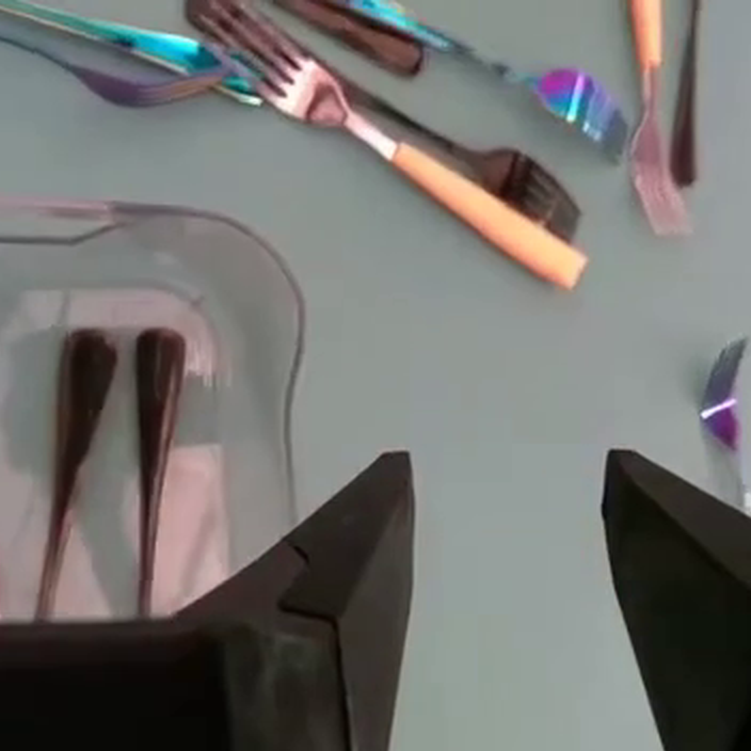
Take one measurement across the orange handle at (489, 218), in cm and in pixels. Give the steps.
Physical size ≈ 10.8 cm
Opposite edges: (394, 157), (578, 276)
Size in the image = √((578 - 394)² + (276 - 157)²) = 219 px
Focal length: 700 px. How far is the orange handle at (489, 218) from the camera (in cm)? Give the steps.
Distance = focal length × physical size / size in the image = 700 × 10.8 / 219 = 34.5 cm
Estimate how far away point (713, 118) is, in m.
0.405
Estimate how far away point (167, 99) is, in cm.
27.4
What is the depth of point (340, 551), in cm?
7.4
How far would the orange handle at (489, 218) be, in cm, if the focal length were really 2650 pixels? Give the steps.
Distance = focal length × physical size / size in the image = 2650 × 10.8 / 219 = 130.7 cm
